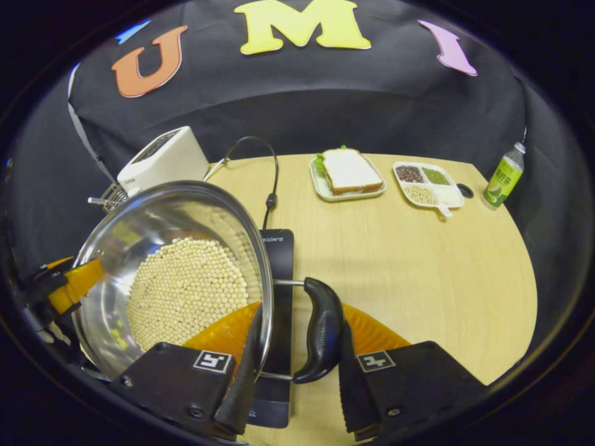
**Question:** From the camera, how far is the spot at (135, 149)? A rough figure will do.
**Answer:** The depth is 52 cm.

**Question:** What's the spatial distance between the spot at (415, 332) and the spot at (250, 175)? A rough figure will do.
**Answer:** About 51 cm apart.

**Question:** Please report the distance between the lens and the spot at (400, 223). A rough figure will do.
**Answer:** Estimated at 34 cm.

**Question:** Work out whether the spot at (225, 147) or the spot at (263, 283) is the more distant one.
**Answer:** I'd go with the spot at (225, 147).

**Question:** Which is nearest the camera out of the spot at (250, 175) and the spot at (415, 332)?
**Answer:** Pretty sure it's the spot at (415, 332).

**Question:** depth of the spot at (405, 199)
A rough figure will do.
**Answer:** Maybe 38 cm.

